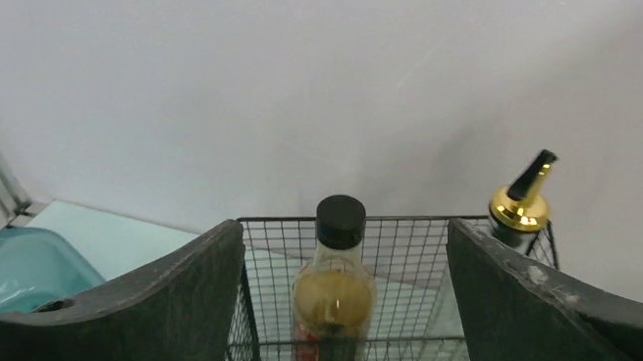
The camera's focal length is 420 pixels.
Sweeping upward from the bottom border of the picture, would the bottle at (335, 292) be reached after the gold cap at (520, 209)? -> No
Using pixel coordinates with the origin at the top-left corner, does the gold cap at (520, 209) have a smaller x value than the bottle at (335, 292)? -> No
Poking the gold cap at (520, 209) so it drifts toward the bottle at (335, 292): right or left side, as the camera sees it? -> Right
